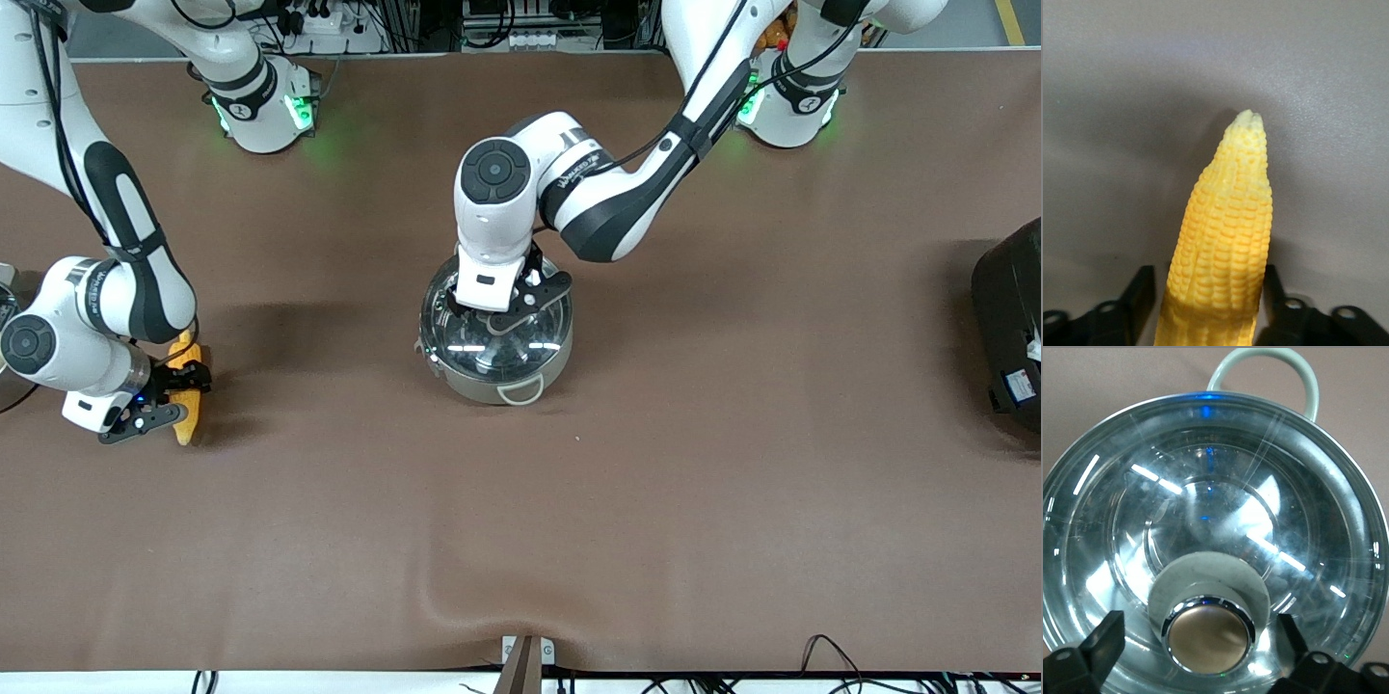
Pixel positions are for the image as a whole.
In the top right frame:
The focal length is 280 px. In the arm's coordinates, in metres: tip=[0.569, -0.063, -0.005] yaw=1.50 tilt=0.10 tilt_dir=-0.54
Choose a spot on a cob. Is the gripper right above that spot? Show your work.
Cob: pixel (1229, 217)
Spot straight below the gripper: (1208, 275)
Offset right in the image: about 0.013 m
Offset up in the image: about 0.052 m
Image right, in the arm's axes = (cos(yaw), sin(yaw)) = (cos(1.50), sin(1.50)) = (0.071, 0.997)
Image up, in the arm's axes = (-sin(yaw), cos(yaw)) = (-0.997, 0.071)
Move = offset right * image right + offset up * image up = 0.013 * (0.071, 0.997) + 0.052 * (-0.997, 0.071) = (-0.051, 0.017) m
New position = tip + move = (0.569, -0.063) + (-0.051, 0.017) = (0.518, -0.046) m
Distance to move = sqrt((-0.051)^2 + 0.017^2) = 0.054 m
Lined up (within 0.02 m)? 0.054 >= 0.02, so no
